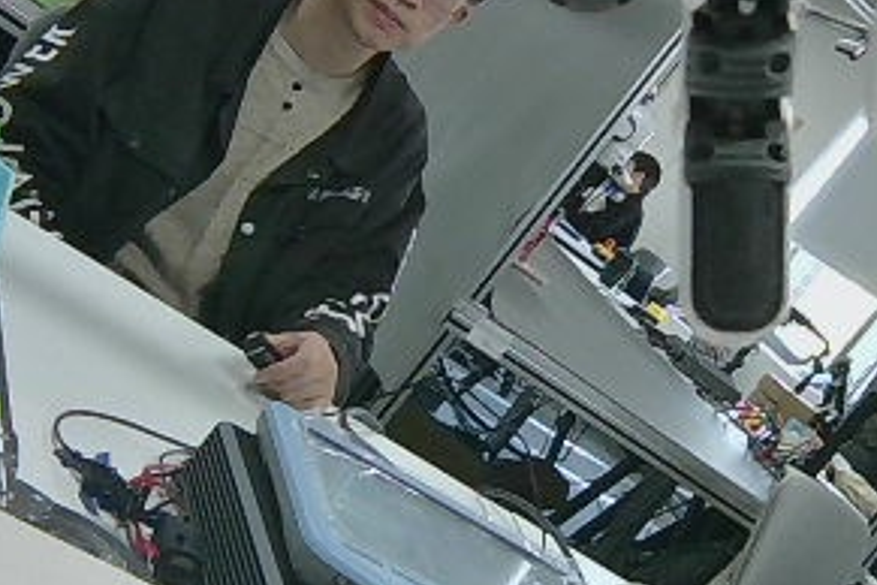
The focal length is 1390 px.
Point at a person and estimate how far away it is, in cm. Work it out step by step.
Pixel: (278, 158)
Edge pixels: (43, 21), (424, 171)
Span in the image = √((424 - 43)² + (171 - 21)²) = 409 px
True span ≈ 47.4 cm
Distance = focal length · true span / span in the image = 1390 · 47.4 / 409 = 161.1 cm
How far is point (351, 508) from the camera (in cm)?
88.6
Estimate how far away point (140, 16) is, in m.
1.55
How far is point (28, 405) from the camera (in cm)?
93.7
